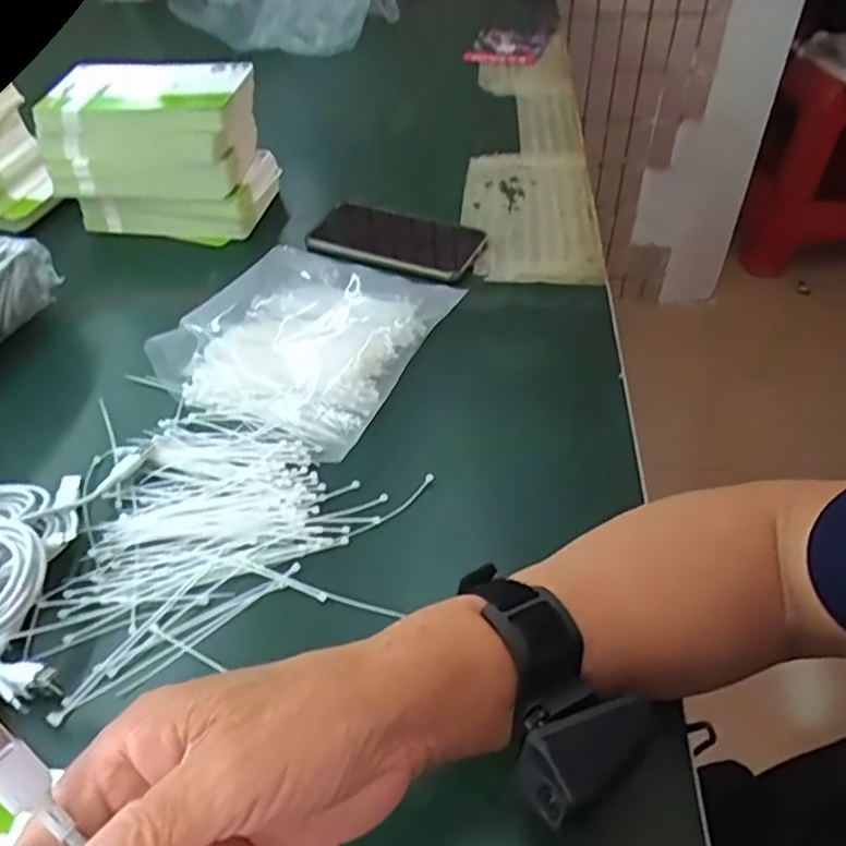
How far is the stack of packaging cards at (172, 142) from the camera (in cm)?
65.4
